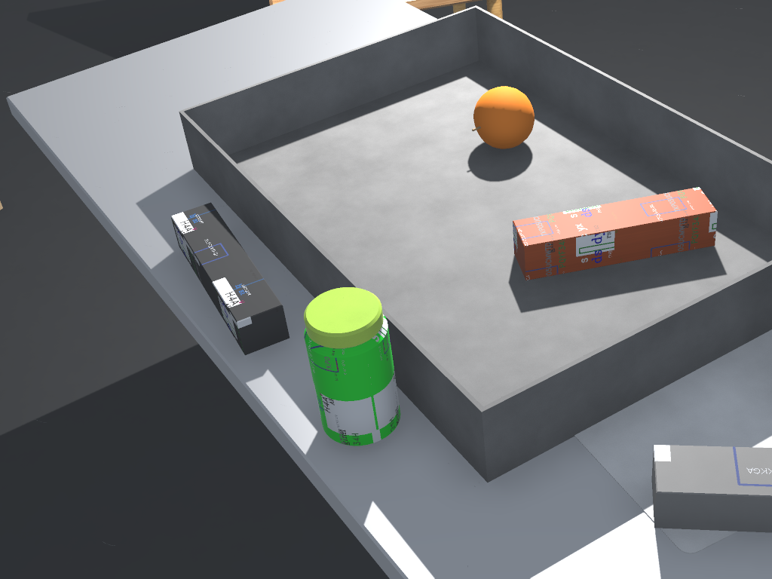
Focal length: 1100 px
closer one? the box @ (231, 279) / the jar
jar
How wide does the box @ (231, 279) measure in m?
0.051
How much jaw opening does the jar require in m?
0.063
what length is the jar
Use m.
0.128
